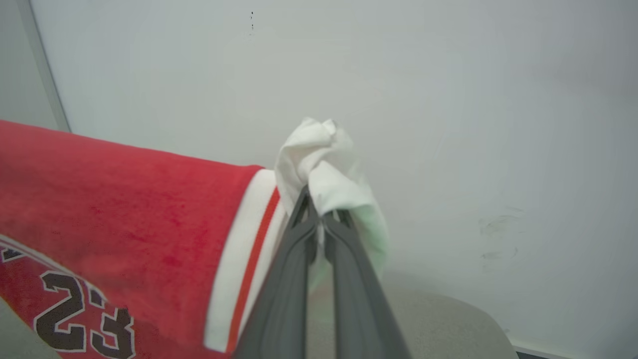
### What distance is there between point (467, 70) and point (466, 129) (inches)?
4.8 inches

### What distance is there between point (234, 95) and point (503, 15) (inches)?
23.7 inches

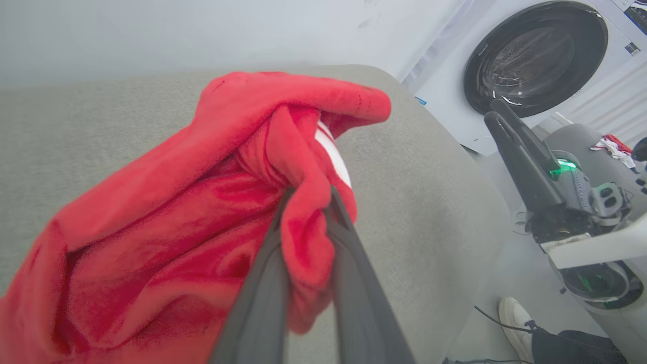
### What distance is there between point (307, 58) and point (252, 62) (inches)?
6.2 inches

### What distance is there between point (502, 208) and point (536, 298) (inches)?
40.5 inches

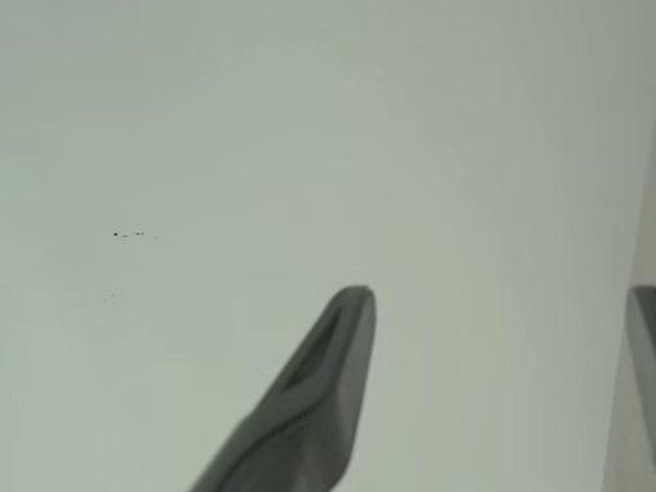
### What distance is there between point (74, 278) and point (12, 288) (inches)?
2.9 inches

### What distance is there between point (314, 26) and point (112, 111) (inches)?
8.5 inches

